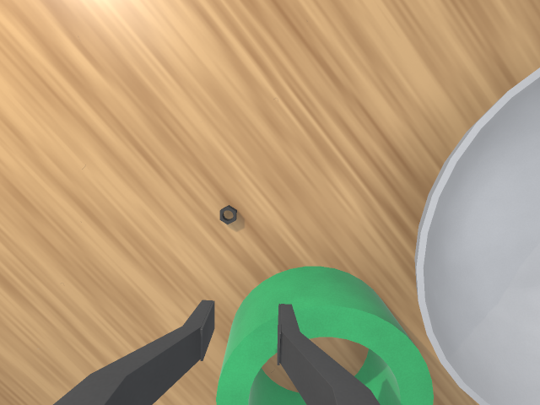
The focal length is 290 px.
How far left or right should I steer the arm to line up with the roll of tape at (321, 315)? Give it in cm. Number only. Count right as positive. 3.2
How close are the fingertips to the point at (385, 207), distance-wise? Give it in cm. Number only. 11.0
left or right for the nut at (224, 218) left
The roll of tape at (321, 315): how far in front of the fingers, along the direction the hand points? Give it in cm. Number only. 2.5
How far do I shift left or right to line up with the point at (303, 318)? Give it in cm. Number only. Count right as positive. 2.4
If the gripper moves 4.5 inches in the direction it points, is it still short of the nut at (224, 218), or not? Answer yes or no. no
